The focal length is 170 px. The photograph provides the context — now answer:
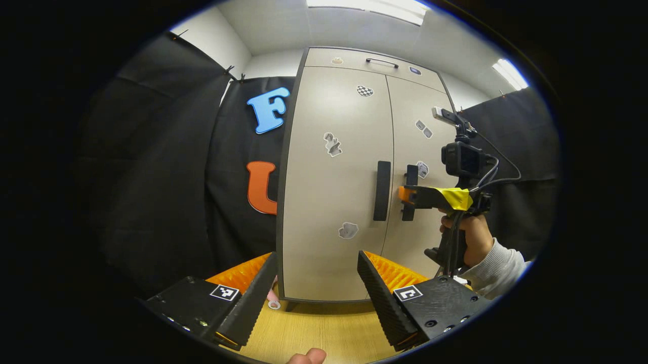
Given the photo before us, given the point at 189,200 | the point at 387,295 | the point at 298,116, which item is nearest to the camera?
the point at 387,295

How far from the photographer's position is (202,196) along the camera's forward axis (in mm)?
613

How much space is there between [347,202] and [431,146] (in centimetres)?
29.1

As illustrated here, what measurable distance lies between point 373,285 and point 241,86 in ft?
3.746

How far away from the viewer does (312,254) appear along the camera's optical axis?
343 mm

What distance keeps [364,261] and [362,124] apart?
328mm

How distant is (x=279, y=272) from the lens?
13.29 inches

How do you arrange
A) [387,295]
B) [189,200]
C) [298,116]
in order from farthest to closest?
[189,200]
[298,116]
[387,295]

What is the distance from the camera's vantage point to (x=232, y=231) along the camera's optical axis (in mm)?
702

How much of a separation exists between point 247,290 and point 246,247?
79.6 centimetres

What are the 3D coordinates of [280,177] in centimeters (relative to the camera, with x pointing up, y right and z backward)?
(1.8, -8.9, -33.4)

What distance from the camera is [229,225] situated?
698mm

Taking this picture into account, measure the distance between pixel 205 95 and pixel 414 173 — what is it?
962mm

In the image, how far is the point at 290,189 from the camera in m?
0.337

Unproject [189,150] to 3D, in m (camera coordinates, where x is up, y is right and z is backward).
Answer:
(0.174, -0.594, -0.525)

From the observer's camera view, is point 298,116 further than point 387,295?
Yes

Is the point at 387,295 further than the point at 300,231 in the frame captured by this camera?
No

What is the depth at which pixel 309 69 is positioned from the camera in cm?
34.0

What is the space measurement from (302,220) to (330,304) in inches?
12.66

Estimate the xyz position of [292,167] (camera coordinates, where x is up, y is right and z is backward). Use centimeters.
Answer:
(4.1, -6.3, -33.6)

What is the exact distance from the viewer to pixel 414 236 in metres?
0.352

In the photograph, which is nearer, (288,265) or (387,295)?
(387,295)

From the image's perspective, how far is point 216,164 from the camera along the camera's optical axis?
68.2 centimetres
